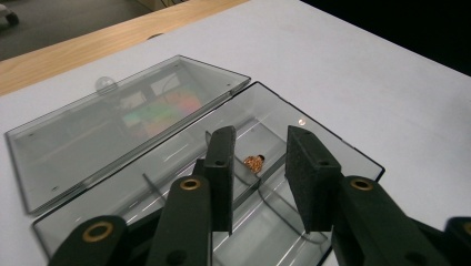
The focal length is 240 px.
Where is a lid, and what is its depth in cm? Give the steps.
Position in the image: (111, 128)
Endpoints: (16, 177), (211, 65)
Size in the image = √((211 - 16)² + (177 - 65)²) = 225 px
True size ≈ 20.9 cm
Depth = focal length · true size / size in the image = 240 · 20.9 / 225 = 22.3 cm
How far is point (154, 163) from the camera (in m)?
0.176
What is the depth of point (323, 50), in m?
0.333
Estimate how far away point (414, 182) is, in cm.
21.4
